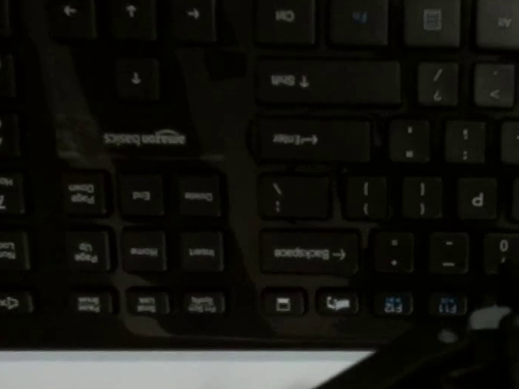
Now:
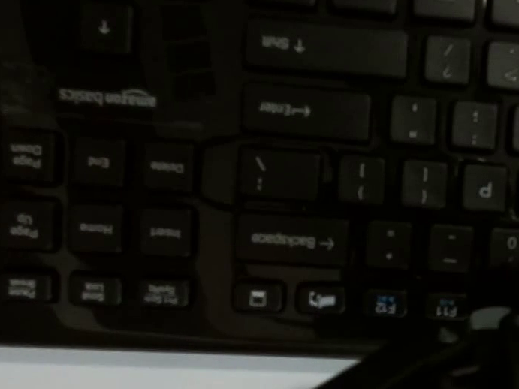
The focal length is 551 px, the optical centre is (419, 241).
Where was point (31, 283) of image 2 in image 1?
[96, 300]
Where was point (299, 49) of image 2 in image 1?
[304, 84]
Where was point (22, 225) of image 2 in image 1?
[84, 252]
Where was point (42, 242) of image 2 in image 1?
[102, 265]
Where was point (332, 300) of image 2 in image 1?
[346, 303]
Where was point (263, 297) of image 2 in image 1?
[287, 302]
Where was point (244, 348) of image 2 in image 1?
[275, 345]
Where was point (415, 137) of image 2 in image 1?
[412, 156]
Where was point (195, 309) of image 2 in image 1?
[233, 315]
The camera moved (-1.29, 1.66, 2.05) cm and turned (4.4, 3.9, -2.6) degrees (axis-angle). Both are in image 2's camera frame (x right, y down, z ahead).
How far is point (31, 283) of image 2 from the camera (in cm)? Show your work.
In image 1: (96, 300)
Lens distortion: small
With the camera's turn undone = (96, 300) rotated by (-4.4, -3.9, 2.6) degrees = (36, 330)
Shift in y = 330 − 283 = 47 px
Pixels from centre = 330 − 241 = 89 px
Depth = (focal length × move down − pixels from centre × move ahead) ÷ shift = (551 × 1.66 − 89 × 2.05) ÷ 47 = (914.66 − 182.45) ÷ 47 = 732.21 ÷ 47 = 15.6 cm
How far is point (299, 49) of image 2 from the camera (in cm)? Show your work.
In image 1: (304, 84)
Lens distortion: small
With the camera's turn undone = (304, 84) rotated by (-4.4, -3.9, 2.6) degrees = (273, 121)
Shift in y = 121 − 49 = 72 px
Pixels from centre = 121 − 241 = -120 px
Depth = (focal length × move down − pixels from centre × move ahead) ÷ shift = (551 × 1.66 − (-120) × 2.05) ÷ 72 = (914.66 − (-246)) ÷ 72 = 1160.66 ÷ 72 = 16.1 cm
